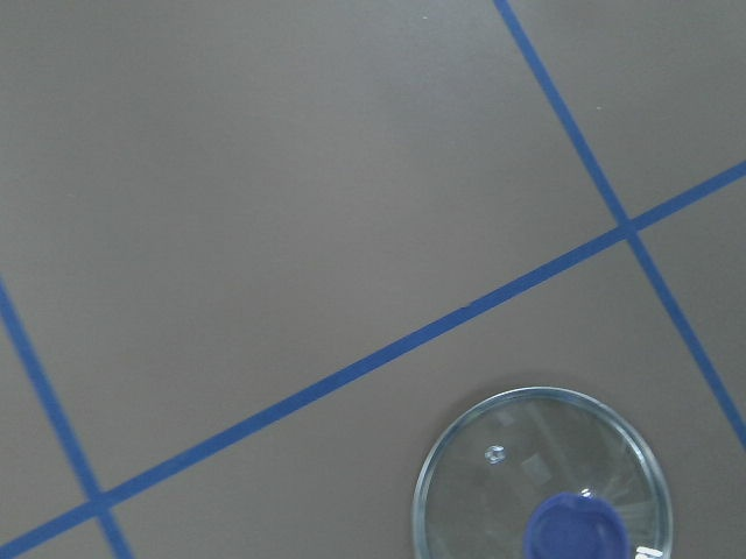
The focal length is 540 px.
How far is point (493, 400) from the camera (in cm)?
36.9
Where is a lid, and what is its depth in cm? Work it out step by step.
Position in the image: (540, 474)
Opposite edges: (421, 472), (661, 472)
Size in the image = 661 - 421 = 240 px
Physical size ≈ 16.8 cm
Distance = focal length * physical size / size in the image = 540 * 16.8 / 240 = 37.8 cm
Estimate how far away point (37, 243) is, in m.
0.35
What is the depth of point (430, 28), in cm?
39.9
